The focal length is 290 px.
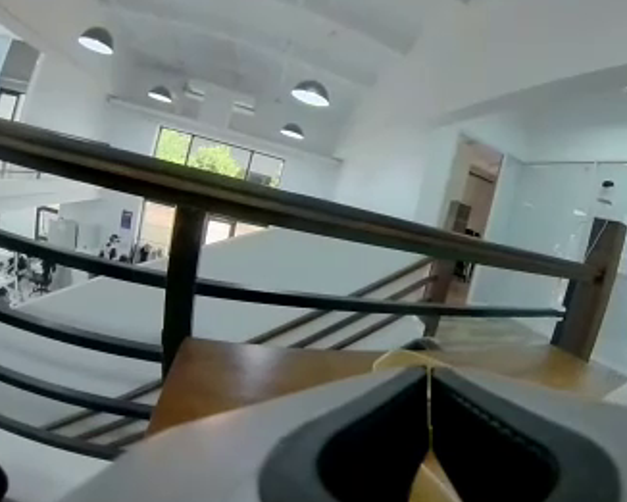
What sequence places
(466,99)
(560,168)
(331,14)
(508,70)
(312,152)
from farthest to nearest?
(312,152) > (331,14) > (560,168) > (466,99) > (508,70)

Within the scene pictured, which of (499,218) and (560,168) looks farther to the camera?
(499,218)

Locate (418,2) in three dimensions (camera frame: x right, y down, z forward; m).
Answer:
(0.950, -2.833, 2.478)

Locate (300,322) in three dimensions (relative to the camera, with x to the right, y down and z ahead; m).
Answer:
(-0.104, 0.528, 2.241)

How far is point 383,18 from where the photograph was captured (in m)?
2.950

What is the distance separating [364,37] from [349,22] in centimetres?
30.6

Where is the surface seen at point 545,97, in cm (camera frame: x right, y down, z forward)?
(153.3, -109.8, 139.7)

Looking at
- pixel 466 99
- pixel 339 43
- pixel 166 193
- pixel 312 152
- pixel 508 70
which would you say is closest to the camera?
pixel 166 193

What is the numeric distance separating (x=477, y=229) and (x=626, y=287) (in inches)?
96.07

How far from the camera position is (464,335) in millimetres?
2686

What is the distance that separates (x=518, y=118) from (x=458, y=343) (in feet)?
9.946

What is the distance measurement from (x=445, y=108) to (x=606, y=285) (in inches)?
88.07

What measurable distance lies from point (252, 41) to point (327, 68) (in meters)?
1.272

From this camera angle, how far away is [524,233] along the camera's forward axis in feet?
10.326

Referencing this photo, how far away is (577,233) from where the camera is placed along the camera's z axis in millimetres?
2359

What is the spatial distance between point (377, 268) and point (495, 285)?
6.861 ft

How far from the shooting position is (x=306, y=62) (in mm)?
4321

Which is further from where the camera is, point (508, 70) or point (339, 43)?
point (339, 43)

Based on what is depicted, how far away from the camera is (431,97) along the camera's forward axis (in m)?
2.716

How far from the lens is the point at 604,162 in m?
2.022

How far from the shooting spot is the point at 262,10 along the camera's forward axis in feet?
11.187

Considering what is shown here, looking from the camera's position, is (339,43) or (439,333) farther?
(339,43)

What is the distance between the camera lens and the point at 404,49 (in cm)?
339.4
